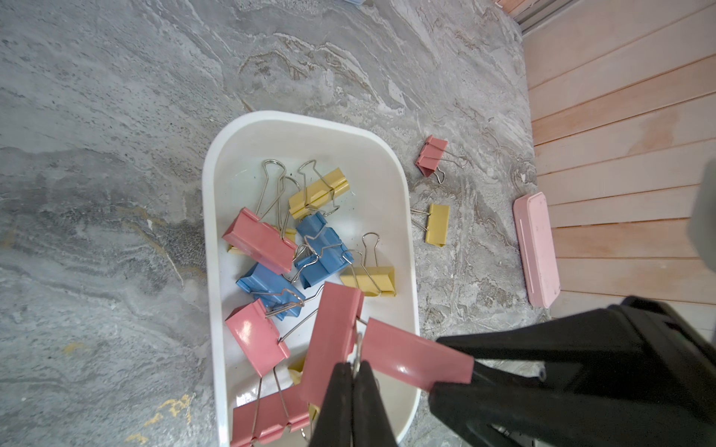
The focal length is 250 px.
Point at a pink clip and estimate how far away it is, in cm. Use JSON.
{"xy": [416, 360], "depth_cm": 10.3}
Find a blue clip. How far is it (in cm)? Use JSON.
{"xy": [259, 280], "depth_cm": 18.7}
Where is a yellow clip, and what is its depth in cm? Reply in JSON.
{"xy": [317, 194], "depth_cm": 20.5}
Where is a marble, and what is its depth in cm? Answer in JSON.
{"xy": [128, 79], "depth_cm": 17.2}
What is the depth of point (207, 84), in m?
0.199
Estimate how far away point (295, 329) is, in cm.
22.5
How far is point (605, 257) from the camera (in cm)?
50.9
